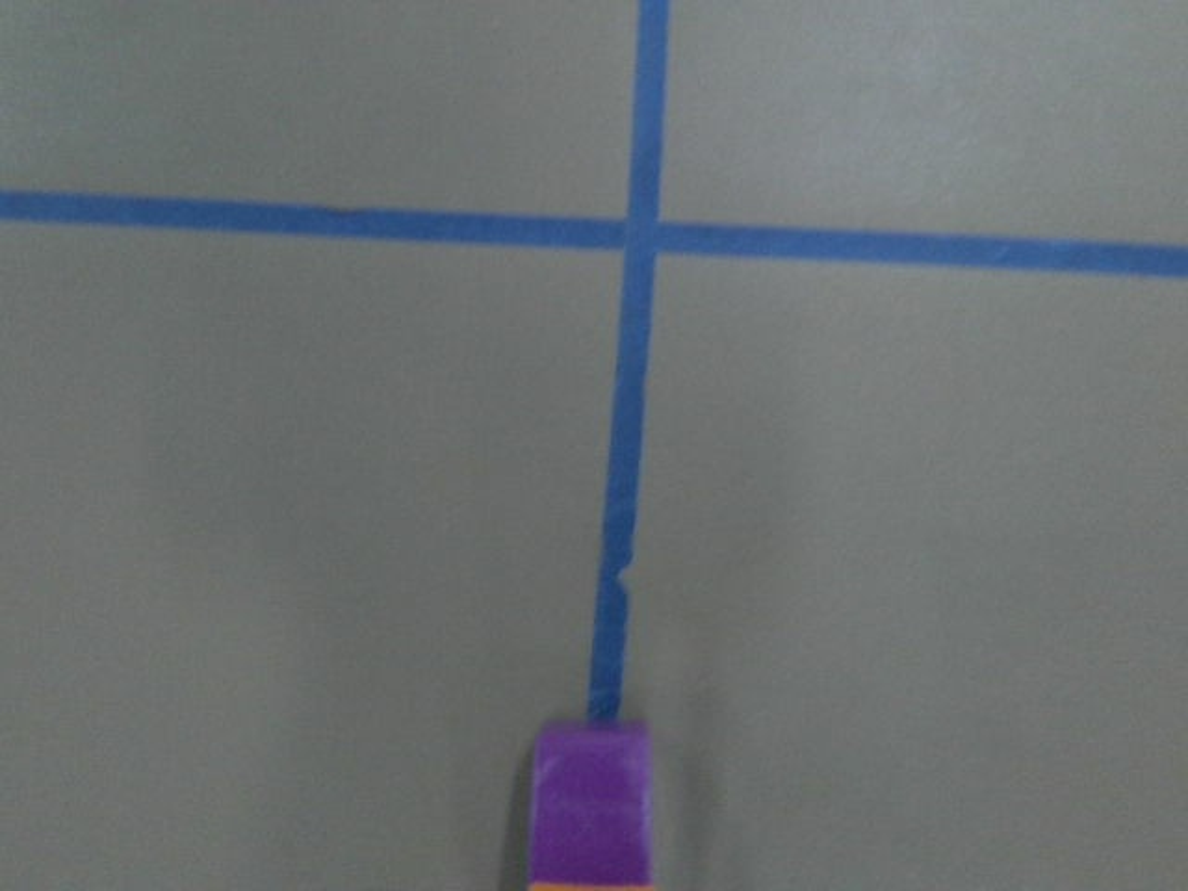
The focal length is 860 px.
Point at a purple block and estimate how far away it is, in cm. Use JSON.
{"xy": [591, 771], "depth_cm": 22.4}
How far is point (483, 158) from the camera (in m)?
0.274
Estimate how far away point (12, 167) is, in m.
0.282
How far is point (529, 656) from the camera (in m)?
0.253
